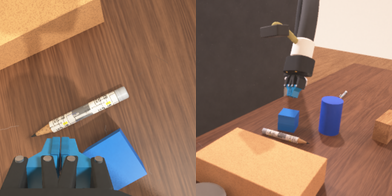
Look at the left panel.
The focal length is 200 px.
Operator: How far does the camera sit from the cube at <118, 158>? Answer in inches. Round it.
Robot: 7 in
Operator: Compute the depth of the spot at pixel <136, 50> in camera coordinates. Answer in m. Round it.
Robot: 0.24 m
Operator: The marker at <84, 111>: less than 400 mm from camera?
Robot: yes
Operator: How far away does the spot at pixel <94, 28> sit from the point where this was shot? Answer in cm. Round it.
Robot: 24 cm
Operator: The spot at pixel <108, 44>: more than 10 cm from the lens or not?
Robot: yes
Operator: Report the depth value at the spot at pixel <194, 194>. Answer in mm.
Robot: 218 mm
